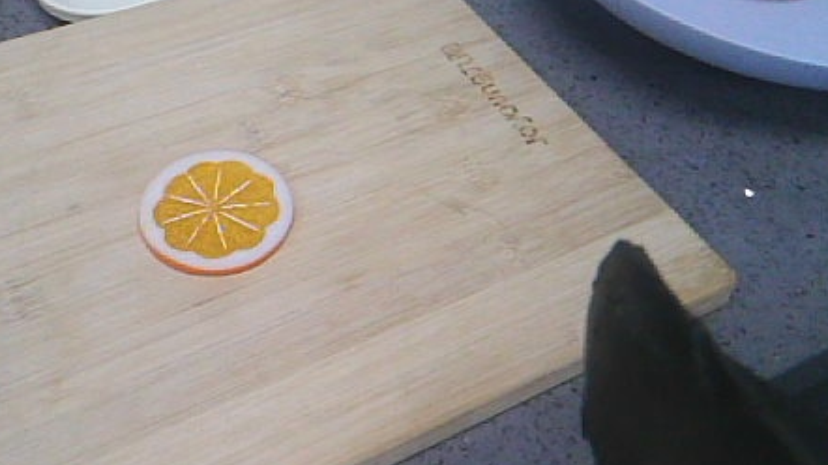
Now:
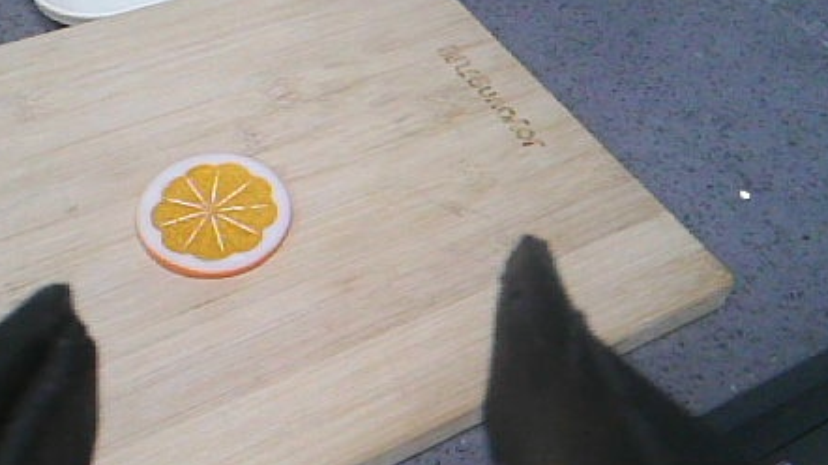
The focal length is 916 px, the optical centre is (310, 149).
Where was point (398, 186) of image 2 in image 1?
[400, 184]
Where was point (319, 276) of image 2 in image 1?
[321, 274]
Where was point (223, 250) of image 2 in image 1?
[226, 247]
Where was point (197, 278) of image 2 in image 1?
[199, 275]
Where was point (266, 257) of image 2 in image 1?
[269, 255]
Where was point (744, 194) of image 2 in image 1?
[748, 192]
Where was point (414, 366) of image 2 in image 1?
[417, 364]
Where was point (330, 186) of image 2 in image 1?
[332, 184]
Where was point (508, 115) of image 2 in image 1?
[511, 112]
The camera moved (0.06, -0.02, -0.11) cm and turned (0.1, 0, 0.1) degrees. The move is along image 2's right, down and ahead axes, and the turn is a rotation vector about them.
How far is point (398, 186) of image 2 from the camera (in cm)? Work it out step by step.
In image 1: (400, 184)
Lens distortion: small
Without the rotation = (400, 184) rotated by (-0.1, 0, -0.1) degrees = (400, 185)
Shift in x = 400 − 398 = 2 px, too small to triangulate
Estimated depth ≈ 35.8 cm
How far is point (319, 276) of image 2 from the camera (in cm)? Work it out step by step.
In image 1: (321, 274)
Lens distortion: small
Without the rotation = (321, 274) rotated by (-0.1, 0, -0.1) degrees = (321, 276)
Shift in x = 321 − 319 = 2 px, too small to triangulate
Estimated depth ≈ 32.8 cm
